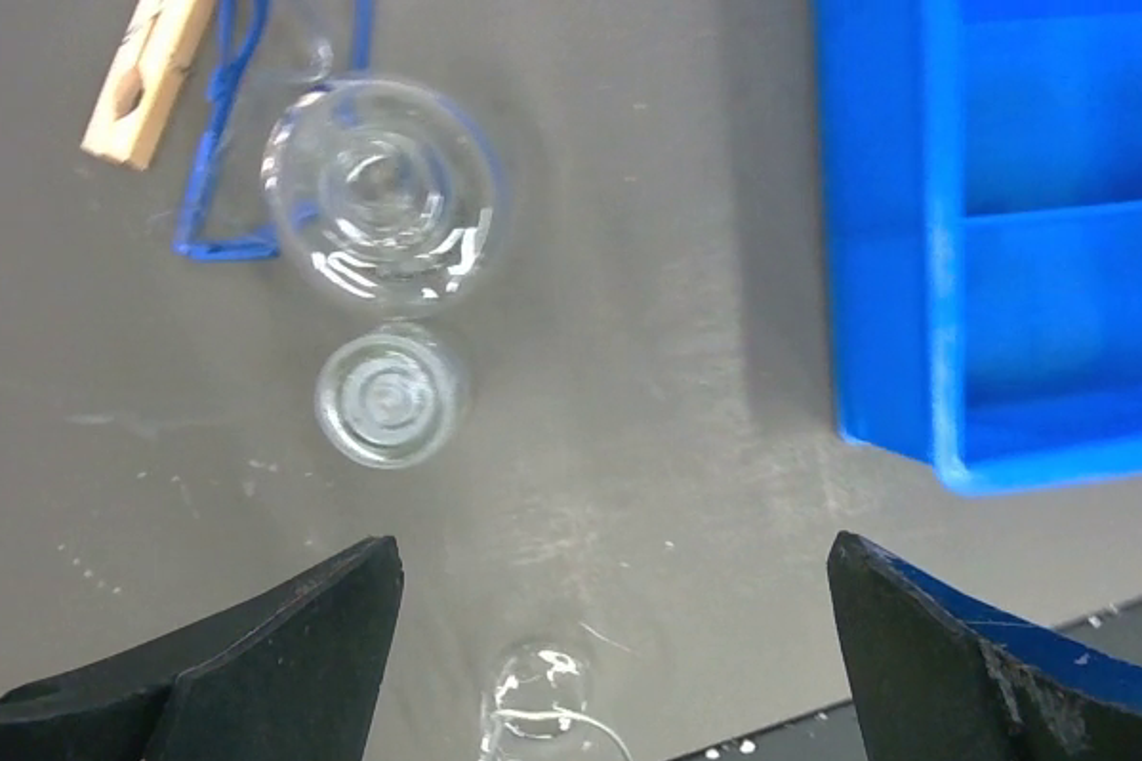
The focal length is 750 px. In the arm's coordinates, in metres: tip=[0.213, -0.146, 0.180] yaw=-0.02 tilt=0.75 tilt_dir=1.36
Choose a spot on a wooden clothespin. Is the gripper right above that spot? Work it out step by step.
Wooden clothespin: at (149, 67)
Going straight down, the gripper lands at: (548, 452)
Error right in the picture ≈ -0.136 m
Error up in the picture ≈ 0.139 m
Picture right, in the arm's axes = (cos(yaw), sin(yaw)) = (cos(-0.02), sin(-0.02)) = (1.000, -0.020)
Picture up, in the arm's axes = (-sin(yaw), cos(yaw)) = (0.020, 1.000)
Move = error right × picture right + error up × picture up = -0.136 × (1.000, -0.020) + 0.139 × (0.020, 1.000) = (-0.133, 0.142) m
New position = tip + move = (0.213, -0.146) + (-0.133, 0.142) = (0.080, -0.004) m
Distance to move = √((-0.133)² + 0.142²) = 0.195 m
Lined up (within 0.02 m)? 0.195 ≥ 0.02, so no
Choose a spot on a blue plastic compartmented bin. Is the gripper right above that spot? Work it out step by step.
Blue plastic compartmented bin: at (1013, 147)
Going straight down, the gripper lands at: (548, 452)
Error right in the picture ≈ 0.201 m
Error up in the picture ≈ 0.128 m
Picture right, in the arm's axes = (cos(yaw), sin(yaw)) = (cos(-0.02), sin(-0.02)) = (1.000, -0.020)
Picture up, in the arm's axes = (-sin(yaw), cos(yaw)) = (0.020, 1.000)
Move = error right × picture right + error up × picture up = 0.201 × (1.000, -0.020) + 0.128 × (0.020, 1.000) = (0.204, 0.124) m
New position = tip + move = (0.213, -0.146) + (0.204, 0.124) = (0.417, -0.022) m
Distance to move = √(0.204² + 0.124²) = 0.239 m
Lined up (within 0.02 m)? 0.239 ≥ 0.02, so no
